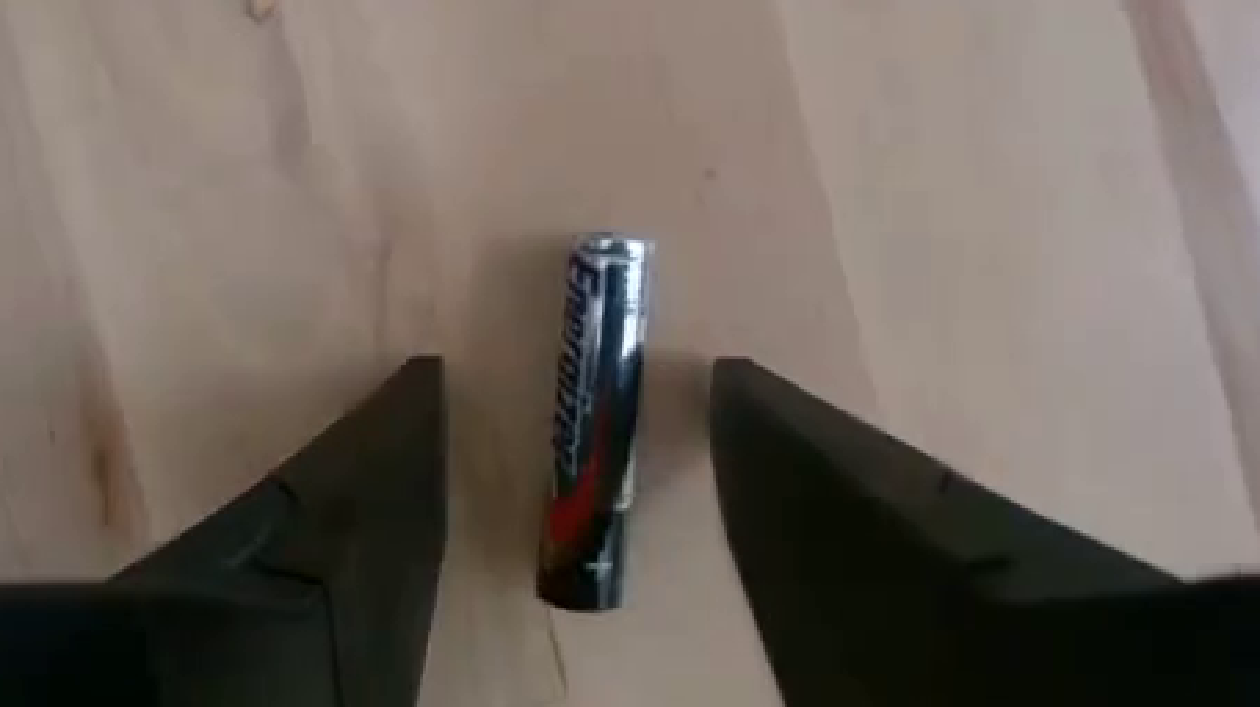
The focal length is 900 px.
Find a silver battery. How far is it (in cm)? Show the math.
Pixel: (589, 423)
Opposite edges: (577, 611), (615, 235)
Size in pixels = sqrt((615 - 577)^2 + (611 - 235)^2) = 378 px
Actual size: about 4.0 cm
Depth = focal length * actual size / size in pixels = 900 * 4.0 / 378 = 9.5 cm
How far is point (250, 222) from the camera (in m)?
0.099
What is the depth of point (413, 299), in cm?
10.0
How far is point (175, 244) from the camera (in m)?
0.099
